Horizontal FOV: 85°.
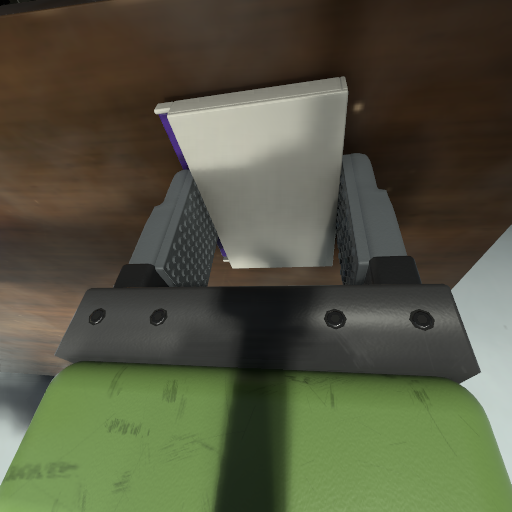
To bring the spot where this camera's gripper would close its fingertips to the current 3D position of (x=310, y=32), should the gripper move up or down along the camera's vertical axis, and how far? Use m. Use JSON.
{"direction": "up", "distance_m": 0.040}

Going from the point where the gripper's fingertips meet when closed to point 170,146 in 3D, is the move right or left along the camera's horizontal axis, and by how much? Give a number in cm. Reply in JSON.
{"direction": "left", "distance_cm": 4.4}

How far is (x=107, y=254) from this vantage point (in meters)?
0.195

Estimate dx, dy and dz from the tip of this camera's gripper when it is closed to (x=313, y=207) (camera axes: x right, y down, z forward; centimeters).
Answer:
(1.8, 0.6, -0.7)

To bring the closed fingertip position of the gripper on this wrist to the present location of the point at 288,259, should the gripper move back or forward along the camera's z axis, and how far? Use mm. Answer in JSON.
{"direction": "forward", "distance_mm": 27}

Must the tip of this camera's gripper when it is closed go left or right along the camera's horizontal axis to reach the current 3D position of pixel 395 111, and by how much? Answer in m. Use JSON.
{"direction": "right", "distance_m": 0.044}

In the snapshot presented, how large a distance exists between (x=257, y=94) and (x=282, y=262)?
3.51 inches

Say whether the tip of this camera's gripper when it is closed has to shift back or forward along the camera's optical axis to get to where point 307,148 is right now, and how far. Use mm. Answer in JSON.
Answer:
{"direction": "back", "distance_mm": 30}

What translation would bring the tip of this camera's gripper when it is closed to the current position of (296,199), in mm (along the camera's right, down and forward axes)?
(10, 3, -10)

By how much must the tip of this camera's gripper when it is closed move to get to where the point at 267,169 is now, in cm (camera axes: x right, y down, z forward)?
(-0.3, -0.6, -2.1)

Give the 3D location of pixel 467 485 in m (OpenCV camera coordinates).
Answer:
(0.032, 0.035, 0.042)

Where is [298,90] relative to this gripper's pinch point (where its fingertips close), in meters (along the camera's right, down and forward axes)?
(0.007, -0.025, -0.041)

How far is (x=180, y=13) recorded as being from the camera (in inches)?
3.25

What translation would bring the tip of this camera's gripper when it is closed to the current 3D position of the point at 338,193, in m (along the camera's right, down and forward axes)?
(0.027, 0.002, -0.014)

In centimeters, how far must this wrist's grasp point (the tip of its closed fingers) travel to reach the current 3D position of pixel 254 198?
1.2

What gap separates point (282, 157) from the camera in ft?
0.336

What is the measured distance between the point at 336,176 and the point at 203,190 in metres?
0.055

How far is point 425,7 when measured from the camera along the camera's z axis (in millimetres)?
77

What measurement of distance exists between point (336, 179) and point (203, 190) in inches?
2.17

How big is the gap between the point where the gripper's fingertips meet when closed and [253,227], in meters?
0.018
